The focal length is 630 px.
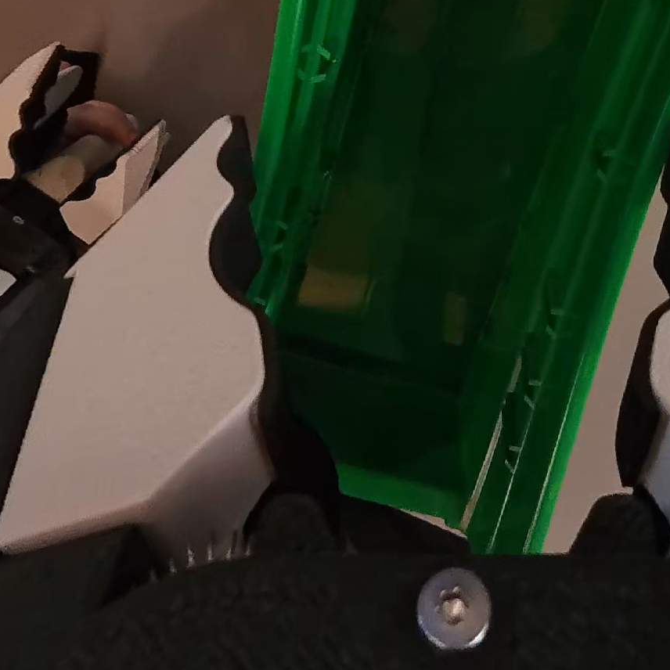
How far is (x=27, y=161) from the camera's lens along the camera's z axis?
36.5 cm

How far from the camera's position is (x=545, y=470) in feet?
0.581

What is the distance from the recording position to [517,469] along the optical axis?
7.66 inches

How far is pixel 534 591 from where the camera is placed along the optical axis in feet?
0.184
